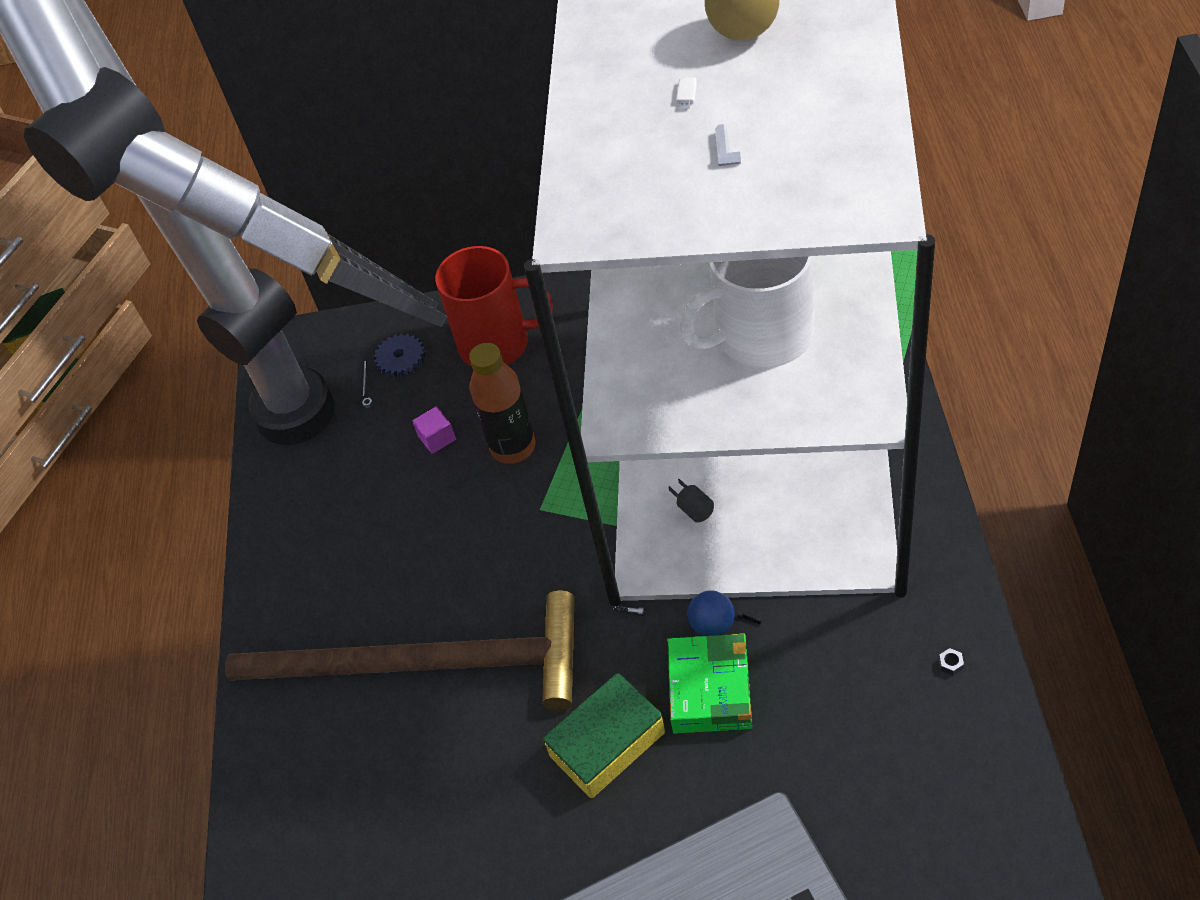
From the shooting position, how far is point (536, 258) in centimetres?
96.5

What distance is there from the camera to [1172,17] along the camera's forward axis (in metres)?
2.747

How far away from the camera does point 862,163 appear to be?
978 mm

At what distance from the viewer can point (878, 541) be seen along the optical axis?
131.7 cm

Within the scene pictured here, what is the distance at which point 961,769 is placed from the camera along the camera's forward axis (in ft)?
3.886

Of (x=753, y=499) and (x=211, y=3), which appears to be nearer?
(x=753, y=499)

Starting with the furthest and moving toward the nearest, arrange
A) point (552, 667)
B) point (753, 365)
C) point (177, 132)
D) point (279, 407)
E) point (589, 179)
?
point (177, 132) > point (279, 407) > point (552, 667) > point (753, 365) > point (589, 179)

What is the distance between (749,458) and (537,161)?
0.672 metres

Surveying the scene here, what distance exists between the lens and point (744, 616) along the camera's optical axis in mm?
1293

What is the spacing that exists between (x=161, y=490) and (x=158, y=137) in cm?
145.8

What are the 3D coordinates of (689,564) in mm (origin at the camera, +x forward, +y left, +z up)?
(1330, -85, -109)

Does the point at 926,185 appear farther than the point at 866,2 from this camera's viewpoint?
Yes

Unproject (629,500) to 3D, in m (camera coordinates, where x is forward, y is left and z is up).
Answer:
(1.383, -0.029, -0.050)

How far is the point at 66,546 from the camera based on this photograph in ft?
7.664

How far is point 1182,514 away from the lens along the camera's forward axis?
1653mm

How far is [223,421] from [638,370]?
1.443 m

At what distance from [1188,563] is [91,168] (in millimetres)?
1296
